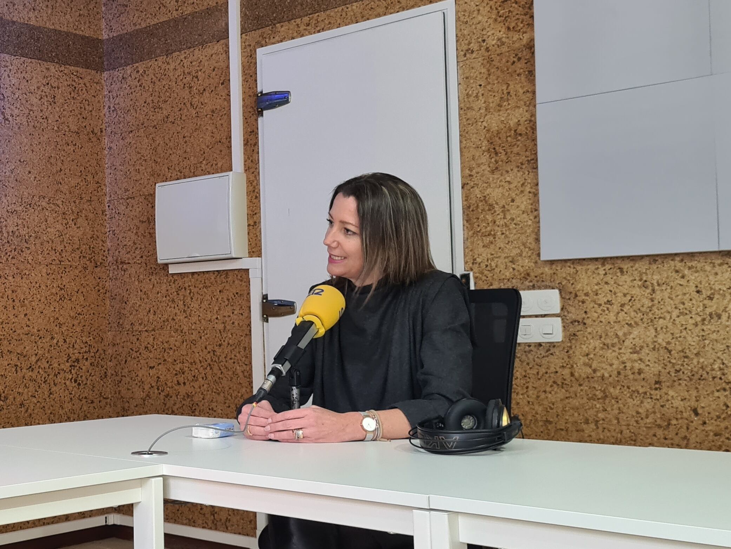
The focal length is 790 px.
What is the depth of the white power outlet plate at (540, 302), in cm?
277.0
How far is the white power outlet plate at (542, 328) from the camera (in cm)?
277.5
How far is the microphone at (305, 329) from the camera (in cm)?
178.5
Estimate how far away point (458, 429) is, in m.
1.532
